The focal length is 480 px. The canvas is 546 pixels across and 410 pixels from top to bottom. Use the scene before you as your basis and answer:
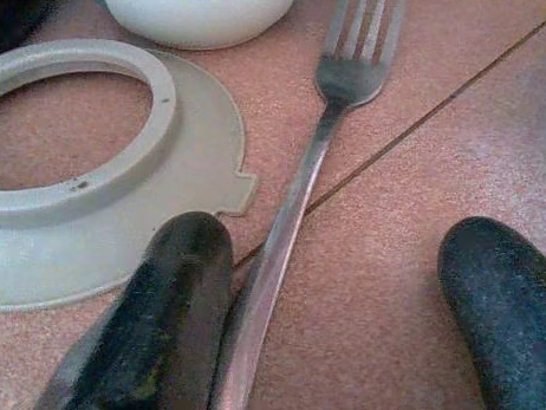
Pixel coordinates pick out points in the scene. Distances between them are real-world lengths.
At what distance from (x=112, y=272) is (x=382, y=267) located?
62 millimetres

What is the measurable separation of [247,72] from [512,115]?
0.277ft

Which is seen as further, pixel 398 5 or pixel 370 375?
pixel 398 5

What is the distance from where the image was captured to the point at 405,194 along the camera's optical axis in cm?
12.4

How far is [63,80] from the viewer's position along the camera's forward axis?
15.4 centimetres

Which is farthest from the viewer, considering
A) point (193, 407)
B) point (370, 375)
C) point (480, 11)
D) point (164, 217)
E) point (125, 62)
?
point (480, 11)

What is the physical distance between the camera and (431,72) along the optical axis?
0.155m

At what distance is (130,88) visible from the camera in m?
0.152

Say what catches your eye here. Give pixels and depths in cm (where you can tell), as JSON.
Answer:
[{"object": "metal fork", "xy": [324, 140], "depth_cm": 13.4}, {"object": "white plastic ring", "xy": [45, 163]}]

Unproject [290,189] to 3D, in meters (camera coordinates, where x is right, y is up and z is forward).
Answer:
(0.005, 0.004, 0.124)

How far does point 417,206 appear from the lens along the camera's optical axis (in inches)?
4.76

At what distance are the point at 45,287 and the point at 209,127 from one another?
0.058 m

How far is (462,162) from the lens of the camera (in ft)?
0.425

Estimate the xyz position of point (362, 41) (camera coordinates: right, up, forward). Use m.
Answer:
(0.031, 0.057, 0.165)

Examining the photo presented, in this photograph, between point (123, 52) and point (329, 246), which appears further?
point (123, 52)

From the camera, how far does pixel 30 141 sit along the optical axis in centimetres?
13.8

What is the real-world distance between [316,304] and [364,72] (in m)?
0.083

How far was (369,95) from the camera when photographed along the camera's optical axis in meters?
0.146
